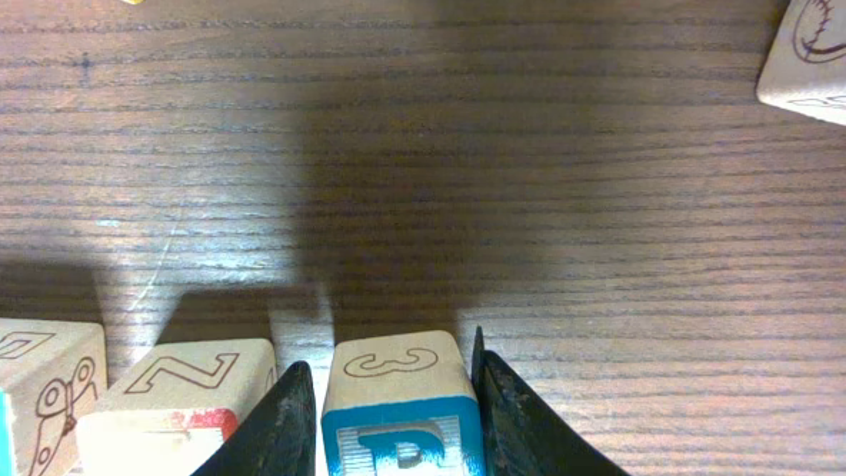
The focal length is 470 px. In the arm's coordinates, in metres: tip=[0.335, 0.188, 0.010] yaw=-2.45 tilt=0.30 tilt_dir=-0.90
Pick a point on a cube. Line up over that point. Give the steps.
Cube: pixel (399, 412)
Going straight down, the gripper lands at: (383, 399)
Offset right in the image ≈ 0.002 m
Offset up in the image ≈ 0.004 m
Image right, in the arm's axes = (cos(yaw), sin(yaw)) = (cos(-2.45), sin(-2.45)) = (-0.770, -0.638)
Image up, in the arm's axes = (-sin(yaw), cos(yaw)) = (0.638, -0.770)
Move = offset right × image right + offset up × image up = 0.002 × (-0.770, -0.638) + 0.004 × (0.638, -0.770) = (0.001, -0.004) m
Target = tip + move = (0.335, 0.188) + (0.001, -0.004) = (0.336, 0.184) m
Distance to move = √(0.001² + (-0.004)²) = 0.004 m
Lined up before moving (within 0.02 m)? 0.004 < 0.02, so yes
